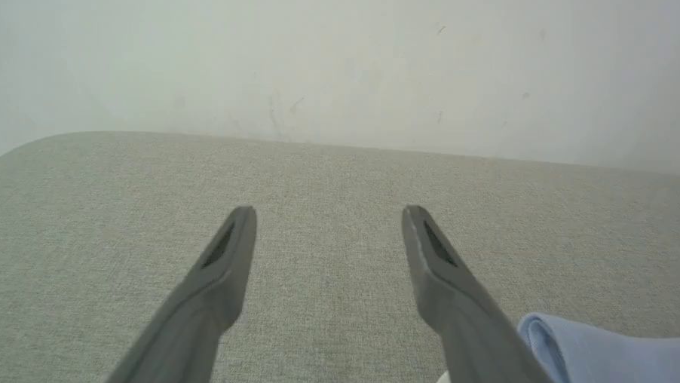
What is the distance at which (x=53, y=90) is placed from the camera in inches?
22.70

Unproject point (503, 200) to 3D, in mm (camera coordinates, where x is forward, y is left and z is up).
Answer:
(343, -150, -8)

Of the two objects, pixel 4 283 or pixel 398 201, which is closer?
pixel 4 283

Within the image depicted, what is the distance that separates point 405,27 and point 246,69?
0.242 meters

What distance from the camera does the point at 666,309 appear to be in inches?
9.58

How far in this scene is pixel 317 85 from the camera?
56.5cm

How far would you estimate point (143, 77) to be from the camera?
56.1 centimetres

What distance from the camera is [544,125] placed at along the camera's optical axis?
0.602 meters

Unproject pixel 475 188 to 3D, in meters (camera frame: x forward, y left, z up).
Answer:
(0.357, -0.129, 0.003)

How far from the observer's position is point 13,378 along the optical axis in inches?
7.49

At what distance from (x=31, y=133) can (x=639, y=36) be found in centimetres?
98.0

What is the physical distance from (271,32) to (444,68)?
10.22 inches

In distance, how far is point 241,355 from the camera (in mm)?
204

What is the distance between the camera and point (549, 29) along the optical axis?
19.90 inches

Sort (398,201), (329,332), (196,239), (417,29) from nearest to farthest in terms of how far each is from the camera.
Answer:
(329,332), (196,239), (398,201), (417,29)

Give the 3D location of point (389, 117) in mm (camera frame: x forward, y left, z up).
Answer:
(596, -79, 120)

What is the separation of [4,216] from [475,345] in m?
0.375

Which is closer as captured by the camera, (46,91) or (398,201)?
(398,201)

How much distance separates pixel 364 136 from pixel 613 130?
417mm

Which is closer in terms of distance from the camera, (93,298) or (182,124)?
(93,298)

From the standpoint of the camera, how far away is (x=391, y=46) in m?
0.525

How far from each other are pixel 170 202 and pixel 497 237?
269 millimetres

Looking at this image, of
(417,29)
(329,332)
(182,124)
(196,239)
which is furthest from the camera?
(182,124)
